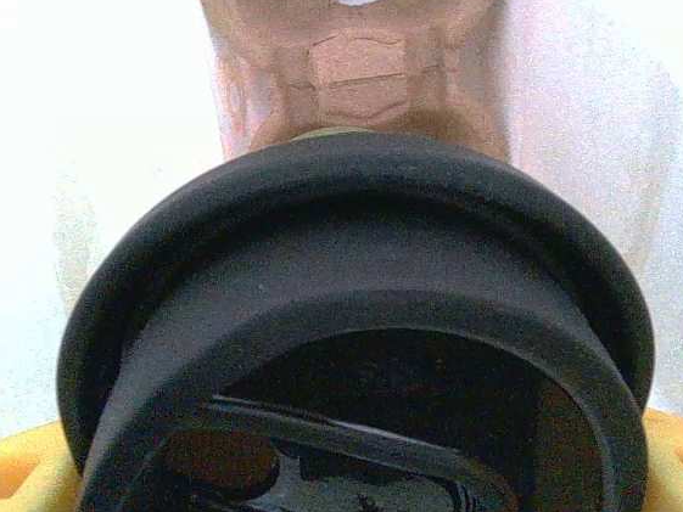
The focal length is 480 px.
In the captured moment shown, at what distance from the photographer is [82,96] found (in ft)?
0.747

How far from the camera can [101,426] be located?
62mm

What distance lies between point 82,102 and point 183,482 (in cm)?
21.8

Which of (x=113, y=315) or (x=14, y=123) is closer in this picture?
(x=113, y=315)

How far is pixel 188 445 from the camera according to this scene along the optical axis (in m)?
0.072

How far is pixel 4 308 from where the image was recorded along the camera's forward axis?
277 millimetres

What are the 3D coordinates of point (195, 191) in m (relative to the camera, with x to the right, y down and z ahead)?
(-0.020, -0.009, 0.064)

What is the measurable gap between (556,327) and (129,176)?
0.769 feet

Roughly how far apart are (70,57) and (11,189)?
78 mm

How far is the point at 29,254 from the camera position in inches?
10.35

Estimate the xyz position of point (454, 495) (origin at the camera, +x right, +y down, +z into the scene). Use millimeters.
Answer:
(18, 39, 77)

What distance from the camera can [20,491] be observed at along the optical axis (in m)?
0.062

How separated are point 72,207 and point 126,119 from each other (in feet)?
0.191

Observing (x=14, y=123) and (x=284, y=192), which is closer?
(x=284, y=192)

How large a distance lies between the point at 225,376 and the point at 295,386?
0.012m

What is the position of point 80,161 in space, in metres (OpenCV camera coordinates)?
(-0.132, -0.048, 0.240)

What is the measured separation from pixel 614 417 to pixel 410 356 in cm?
2.7

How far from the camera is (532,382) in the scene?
0.213ft

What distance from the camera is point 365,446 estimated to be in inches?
2.64

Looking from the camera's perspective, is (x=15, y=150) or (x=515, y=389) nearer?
(x=515, y=389)

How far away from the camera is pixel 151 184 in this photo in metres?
0.243
